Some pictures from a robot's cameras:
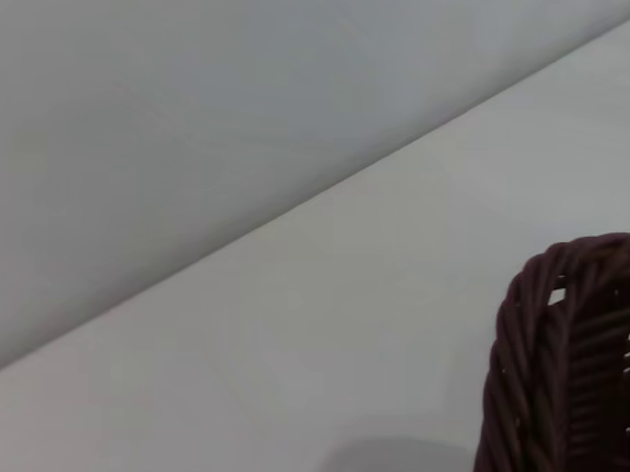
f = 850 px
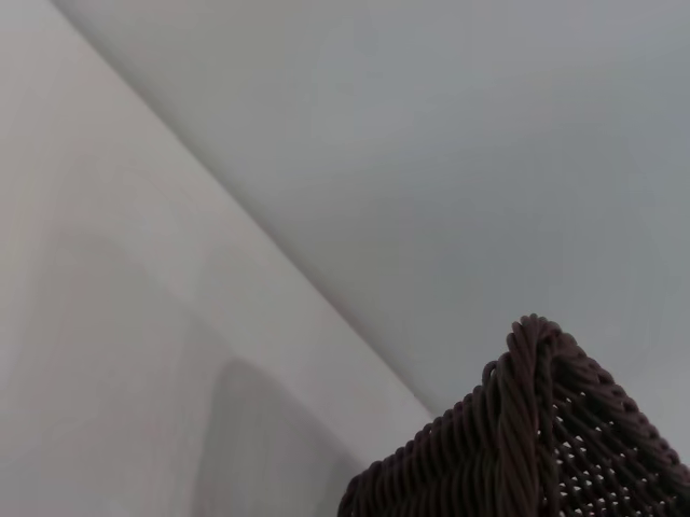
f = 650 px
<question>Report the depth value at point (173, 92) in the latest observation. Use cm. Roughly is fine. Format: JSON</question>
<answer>{"value_cm": 38}</answer>
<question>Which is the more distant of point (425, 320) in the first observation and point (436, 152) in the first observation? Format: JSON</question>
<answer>{"value": "point (436, 152) in the first observation"}</answer>
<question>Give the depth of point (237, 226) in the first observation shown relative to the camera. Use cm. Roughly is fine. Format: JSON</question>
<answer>{"value_cm": 43}</answer>
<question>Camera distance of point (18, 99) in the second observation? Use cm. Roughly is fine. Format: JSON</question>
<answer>{"value_cm": 30}</answer>
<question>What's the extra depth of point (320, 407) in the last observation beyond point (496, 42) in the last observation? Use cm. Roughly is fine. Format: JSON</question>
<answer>{"value_cm": 6}</answer>
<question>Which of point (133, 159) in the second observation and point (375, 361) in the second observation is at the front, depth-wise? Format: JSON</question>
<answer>{"value": "point (133, 159) in the second observation"}</answer>
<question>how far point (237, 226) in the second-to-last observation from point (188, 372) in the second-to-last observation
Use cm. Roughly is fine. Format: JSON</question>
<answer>{"value_cm": 10}</answer>
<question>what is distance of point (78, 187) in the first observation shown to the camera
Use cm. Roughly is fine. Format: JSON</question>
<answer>{"value_cm": 34}</answer>
